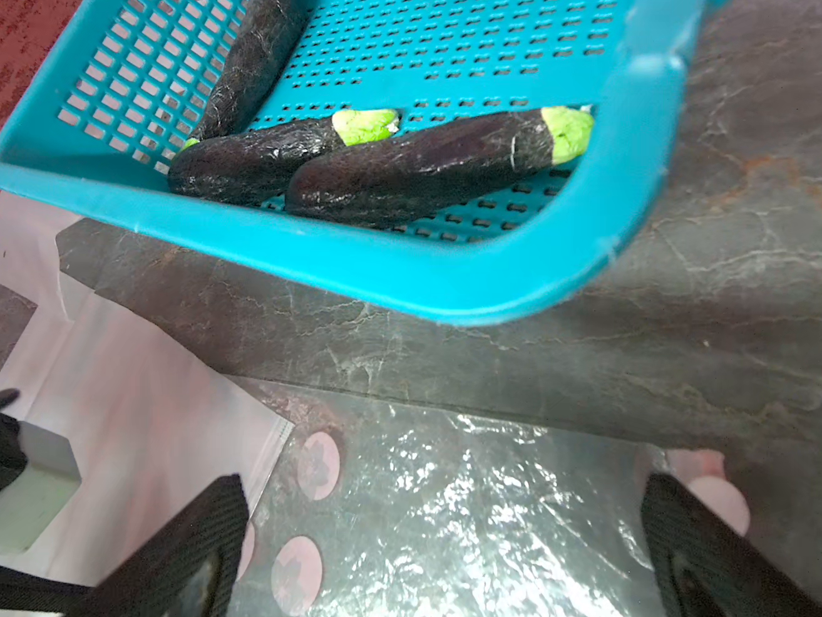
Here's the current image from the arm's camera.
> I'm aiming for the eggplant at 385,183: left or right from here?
Left.
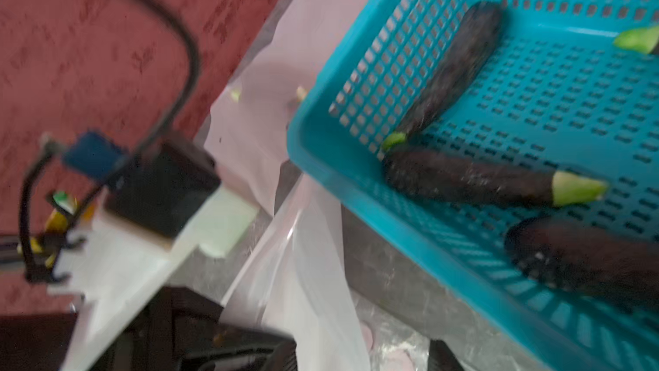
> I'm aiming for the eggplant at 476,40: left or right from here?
Right.
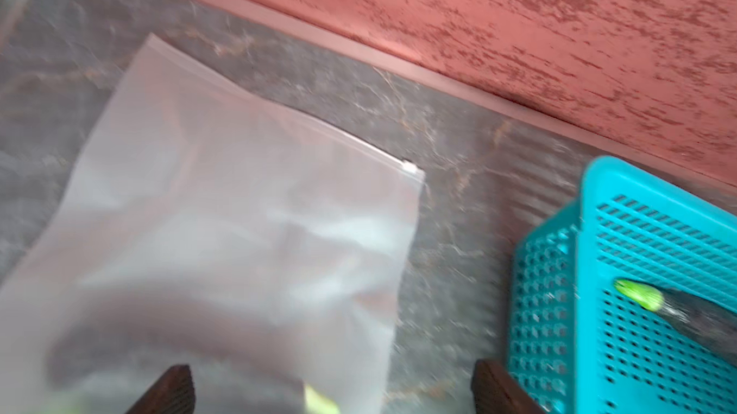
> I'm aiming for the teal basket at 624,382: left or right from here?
Right.
